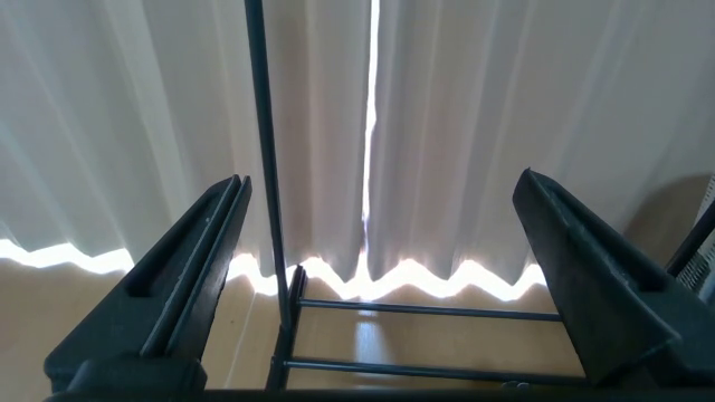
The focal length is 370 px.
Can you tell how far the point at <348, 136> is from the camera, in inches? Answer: 32.3 in
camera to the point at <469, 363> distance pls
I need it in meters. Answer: 0.863 m
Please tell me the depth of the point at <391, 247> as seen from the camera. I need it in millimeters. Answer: 998 mm
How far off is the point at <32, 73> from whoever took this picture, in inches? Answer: 30.4 in
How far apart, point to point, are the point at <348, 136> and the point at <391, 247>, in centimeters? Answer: 34.2 cm
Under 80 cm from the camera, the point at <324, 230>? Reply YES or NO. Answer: NO
